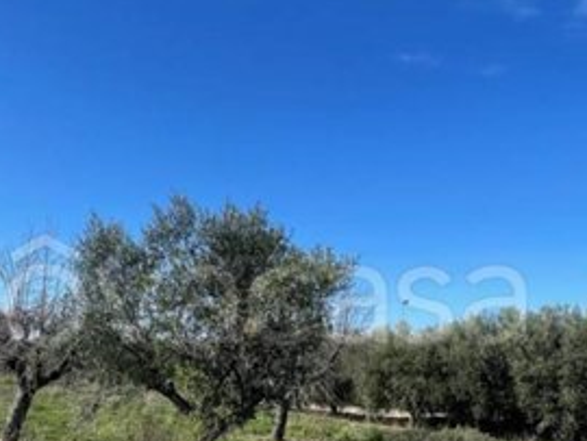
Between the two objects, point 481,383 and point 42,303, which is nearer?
point 42,303

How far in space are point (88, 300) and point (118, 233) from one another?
41.1 inches

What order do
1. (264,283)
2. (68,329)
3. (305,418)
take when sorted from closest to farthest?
(264,283) < (68,329) < (305,418)

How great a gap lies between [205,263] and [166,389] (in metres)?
1.74

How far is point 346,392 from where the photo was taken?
2399 cm

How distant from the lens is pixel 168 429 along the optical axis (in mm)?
11528

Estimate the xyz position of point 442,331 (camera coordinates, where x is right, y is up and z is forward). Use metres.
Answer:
(5.01, -3.92, 22.17)

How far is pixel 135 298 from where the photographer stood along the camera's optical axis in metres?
7.97

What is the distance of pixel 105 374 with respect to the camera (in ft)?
26.1

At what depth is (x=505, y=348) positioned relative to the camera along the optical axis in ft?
65.1

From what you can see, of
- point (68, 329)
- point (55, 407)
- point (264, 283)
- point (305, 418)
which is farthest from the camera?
point (305, 418)

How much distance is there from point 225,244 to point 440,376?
15.1 meters

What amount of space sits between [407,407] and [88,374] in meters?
15.7

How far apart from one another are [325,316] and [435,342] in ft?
48.5

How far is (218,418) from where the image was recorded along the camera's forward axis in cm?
754

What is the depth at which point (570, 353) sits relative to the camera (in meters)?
18.0

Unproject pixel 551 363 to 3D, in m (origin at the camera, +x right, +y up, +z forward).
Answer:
(7.07, -4.11, 18.26)

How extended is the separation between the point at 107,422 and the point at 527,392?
12.0m

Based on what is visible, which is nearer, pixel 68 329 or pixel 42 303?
pixel 68 329

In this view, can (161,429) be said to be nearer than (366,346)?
Yes

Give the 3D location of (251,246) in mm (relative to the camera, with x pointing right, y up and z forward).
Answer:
(-573, -371, 8182)

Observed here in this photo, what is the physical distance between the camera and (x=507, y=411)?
1986cm

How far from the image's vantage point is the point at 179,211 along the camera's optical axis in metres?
8.50
